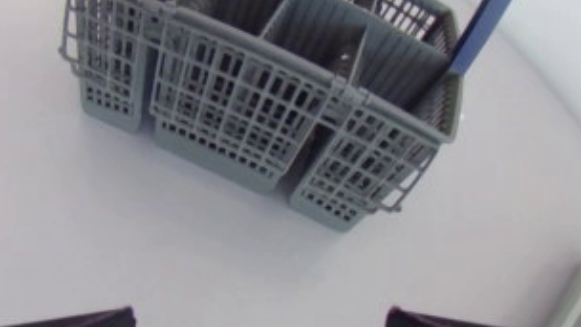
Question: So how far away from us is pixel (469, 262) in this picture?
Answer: 32.5 cm

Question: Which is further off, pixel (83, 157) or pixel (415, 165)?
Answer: pixel (83, 157)

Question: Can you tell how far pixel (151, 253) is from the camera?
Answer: 24.5 cm

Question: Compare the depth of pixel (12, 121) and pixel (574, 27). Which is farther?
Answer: pixel (574, 27)

